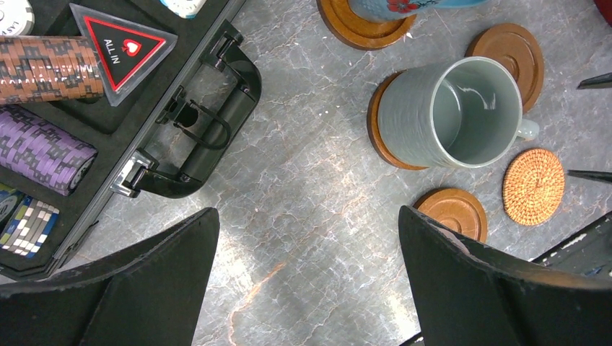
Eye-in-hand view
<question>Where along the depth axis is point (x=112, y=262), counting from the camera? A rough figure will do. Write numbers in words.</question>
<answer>eight centimetres</answer>
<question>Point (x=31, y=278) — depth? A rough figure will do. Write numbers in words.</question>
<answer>twenty-two centimetres</answer>
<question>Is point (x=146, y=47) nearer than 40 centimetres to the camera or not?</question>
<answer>yep</answer>
